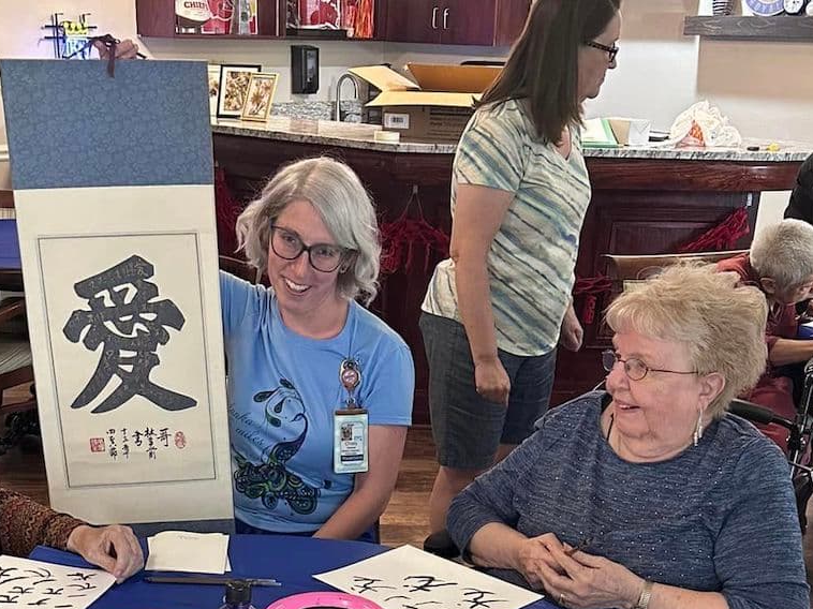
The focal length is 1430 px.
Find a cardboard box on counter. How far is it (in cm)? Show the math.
Location: (428, 98)
Edge pixels: (366, 104), (488, 88)
Apparent size = √((488 - 366)² + (104 - 88)²) = 123 px
True size ≈ 30.6 cm
Depth = focal length · true size / apparent size = 1430 · 30.6 / 123 = 355.8 cm
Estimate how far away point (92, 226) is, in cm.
177.7
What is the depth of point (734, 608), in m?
1.667
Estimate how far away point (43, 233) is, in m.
1.766
